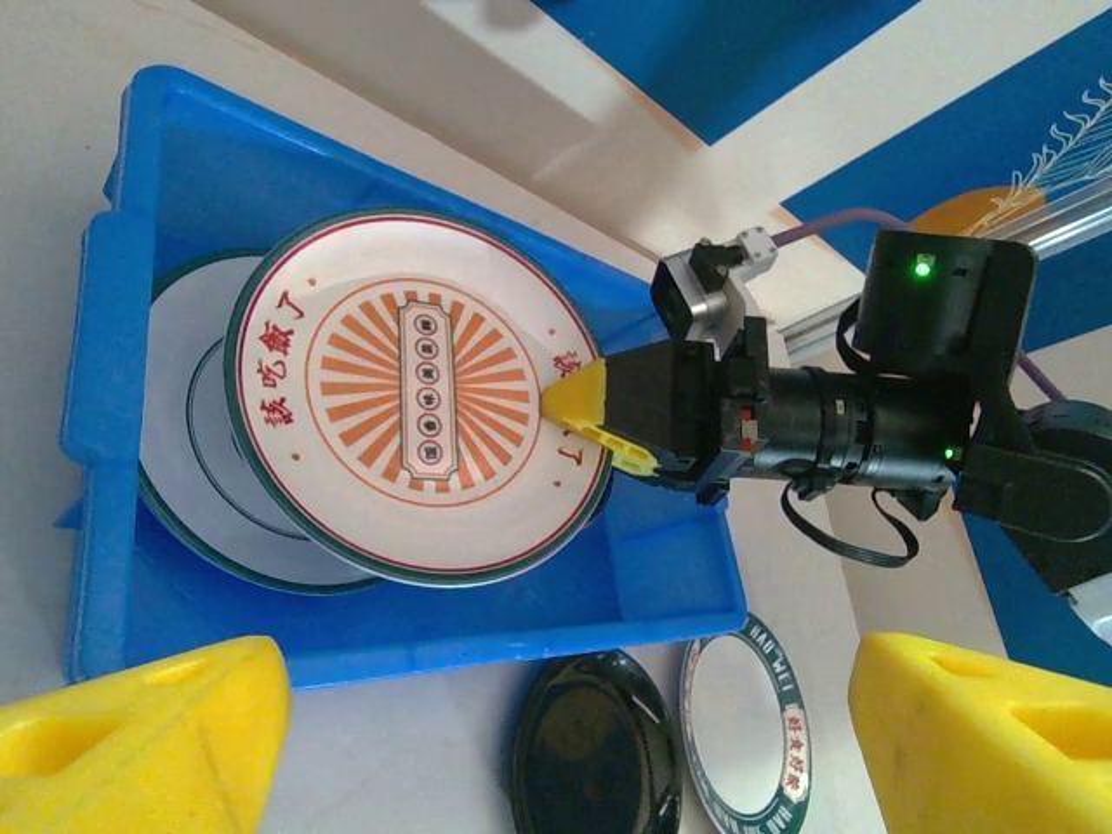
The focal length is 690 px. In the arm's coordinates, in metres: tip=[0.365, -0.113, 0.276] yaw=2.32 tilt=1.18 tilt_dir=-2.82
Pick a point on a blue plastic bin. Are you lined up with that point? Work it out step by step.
Blue plastic bin: at (214, 174)
Going straight down, the gripper lands at: (74, 772)
Gap right in the image ≈ -0.038 m (measured in the arm's xy plane; from this camera angle, the point appears right of the landing spot)
Gap up in the image ≈ 0.237 m
Image right, in the arm's axes = (cos(yaw), sin(yaw)) = (cos(2.32), sin(2.32)) = (-0.681, 0.732)
Image up, in the arm's axes = (-sin(yaw), cos(yaw)) = (-0.732, -0.681)
Move = gap right × image right + gap up × image up = -0.038 × (-0.681, 0.732) + 0.237 × (-0.732, -0.681) = (-0.148, -0.189) m
Target = tip + move = (0.365, -0.113) + (-0.148, -0.189) = (0.217, -0.302) m
Distance to move = √((-0.148)² + (-0.189)²) = 0.240 m
Lined up (within 0.02 m)? 0.240 ≥ 0.02, so no
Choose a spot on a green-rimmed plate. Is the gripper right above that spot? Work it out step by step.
Green-rimmed plate: at (395, 346)
Going straight down, the gripper lands at: (74, 772)
Gap right in the image ≈ 0.053 m
Gap up in the image ≈ 0.171 m
Image right, in the arm's axes = (cos(yaw), sin(yaw)) = (cos(2.32), sin(2.32)) = (-0.681, 0.732)
Image up, in the arm's axes = (-sin(yaw), cos(yaw)) = (-0.732, -0.681)
Move = gap right × image right + gap up × image up = 0.053 × (-0.681, 0.732) + 0.171 × (-0.732, -0.681) = (-0.161, -0.078) m
Target = tip + move = (0.365, -0.113) + (-0.161, -0.078) = (0.204, -0.191) m
Distance to move = √((-0.161)² + (-0.078)²) = 0.179 m
Lined up (within 0.02 m)? 0.179 ≥ 0.02, so no
